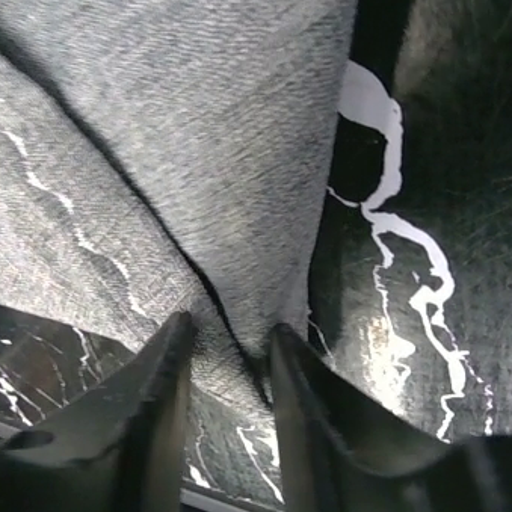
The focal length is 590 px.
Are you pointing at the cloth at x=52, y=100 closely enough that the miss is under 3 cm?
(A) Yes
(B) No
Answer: B
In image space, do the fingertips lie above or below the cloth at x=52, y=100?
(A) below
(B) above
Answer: A
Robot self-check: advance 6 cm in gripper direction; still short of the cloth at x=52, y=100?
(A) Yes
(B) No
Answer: B
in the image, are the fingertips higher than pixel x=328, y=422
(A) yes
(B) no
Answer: A
